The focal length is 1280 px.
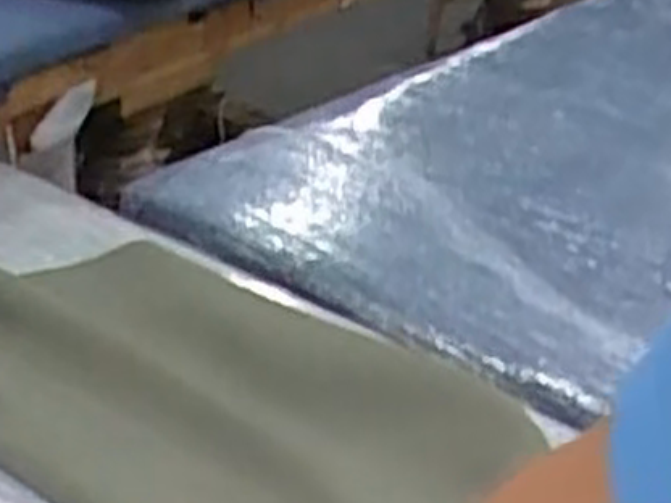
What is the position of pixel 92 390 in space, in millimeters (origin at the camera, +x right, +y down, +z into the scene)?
(-191, 110, 996)

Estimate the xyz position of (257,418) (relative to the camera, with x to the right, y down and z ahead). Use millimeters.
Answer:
(-61, 130, 999)

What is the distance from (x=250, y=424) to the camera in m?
0.993

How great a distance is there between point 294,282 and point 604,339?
27.9 centimetres

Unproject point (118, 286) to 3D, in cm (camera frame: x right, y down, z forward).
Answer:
(-19.3, 3.0, 113.2)

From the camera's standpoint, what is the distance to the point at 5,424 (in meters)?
0.960

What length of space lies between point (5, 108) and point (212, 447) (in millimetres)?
621

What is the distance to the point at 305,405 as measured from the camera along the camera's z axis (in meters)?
1.020

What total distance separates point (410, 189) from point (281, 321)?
292mm

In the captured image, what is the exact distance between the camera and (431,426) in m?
1.022

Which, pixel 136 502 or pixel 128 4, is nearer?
pixel 136 502

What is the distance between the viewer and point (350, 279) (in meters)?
1.230

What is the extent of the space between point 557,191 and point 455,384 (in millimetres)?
398

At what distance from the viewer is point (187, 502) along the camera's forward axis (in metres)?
0.929

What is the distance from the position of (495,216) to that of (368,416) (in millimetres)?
364

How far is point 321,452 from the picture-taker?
984mm

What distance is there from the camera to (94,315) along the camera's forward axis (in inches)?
42.62

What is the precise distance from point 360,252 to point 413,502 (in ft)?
1.184

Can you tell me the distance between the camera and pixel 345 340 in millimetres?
1095
